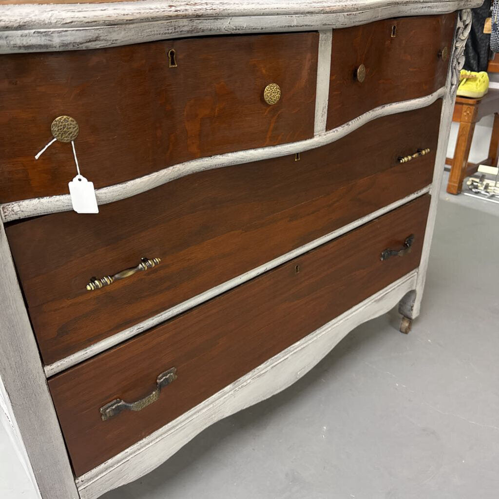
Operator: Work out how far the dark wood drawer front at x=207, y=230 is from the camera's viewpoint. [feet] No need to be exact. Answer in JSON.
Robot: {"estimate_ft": 4}
